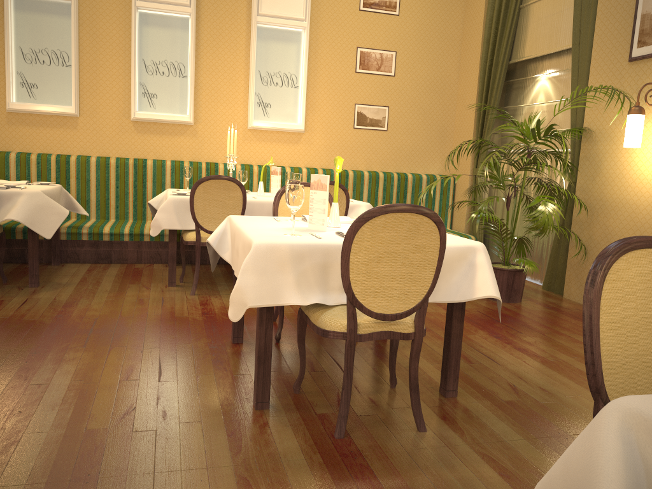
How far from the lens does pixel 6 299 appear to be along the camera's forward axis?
158 inches

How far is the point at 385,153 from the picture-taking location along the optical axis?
6963 mm

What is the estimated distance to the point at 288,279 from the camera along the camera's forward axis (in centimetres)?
237

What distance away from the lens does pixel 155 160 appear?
6.15 meters

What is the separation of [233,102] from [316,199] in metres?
3.98

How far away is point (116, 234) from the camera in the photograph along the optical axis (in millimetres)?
5487

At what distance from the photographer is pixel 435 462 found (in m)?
2.12

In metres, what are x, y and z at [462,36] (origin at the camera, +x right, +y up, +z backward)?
(1.69, 2.58, -7.00)

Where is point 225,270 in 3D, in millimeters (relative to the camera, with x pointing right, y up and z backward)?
(-974, -257, -5482)

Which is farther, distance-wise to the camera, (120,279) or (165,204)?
(120,279)

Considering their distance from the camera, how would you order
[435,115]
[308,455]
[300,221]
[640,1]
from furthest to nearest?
[435,115] > [640,1] > [300,221] > [308,455]

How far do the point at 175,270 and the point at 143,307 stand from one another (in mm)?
715

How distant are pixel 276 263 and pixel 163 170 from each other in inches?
164

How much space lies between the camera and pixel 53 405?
2405 mm

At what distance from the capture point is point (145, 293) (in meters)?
4.43

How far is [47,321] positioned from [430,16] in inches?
217

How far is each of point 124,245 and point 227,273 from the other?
3.55ft

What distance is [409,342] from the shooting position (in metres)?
3.56

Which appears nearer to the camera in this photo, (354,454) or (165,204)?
(354,454)

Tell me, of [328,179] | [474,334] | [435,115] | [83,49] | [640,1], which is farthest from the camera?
[435,115]

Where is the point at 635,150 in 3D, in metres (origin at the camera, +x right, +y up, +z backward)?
(2.40, 0.73, -4.38)

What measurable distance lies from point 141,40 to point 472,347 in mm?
4814
